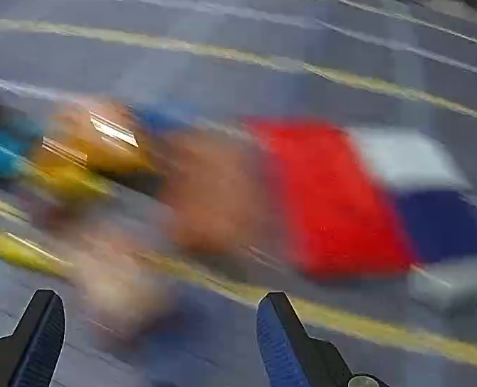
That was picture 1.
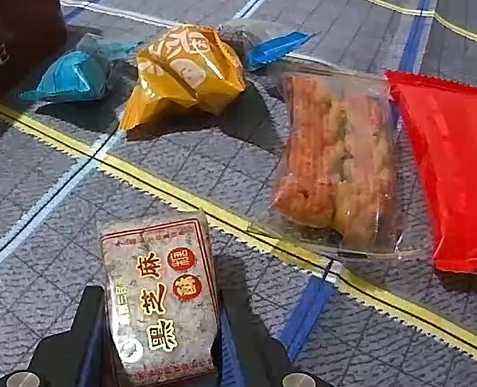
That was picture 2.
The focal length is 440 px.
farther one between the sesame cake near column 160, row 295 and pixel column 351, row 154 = pixel column 351, row 154
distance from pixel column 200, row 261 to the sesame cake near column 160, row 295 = 0.6 in
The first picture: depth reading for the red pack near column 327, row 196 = 8.7 in
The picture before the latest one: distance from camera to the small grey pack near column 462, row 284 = 7.2 in
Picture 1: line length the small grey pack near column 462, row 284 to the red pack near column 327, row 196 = 3.2 in
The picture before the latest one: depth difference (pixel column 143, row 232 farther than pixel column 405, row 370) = 1.7 in
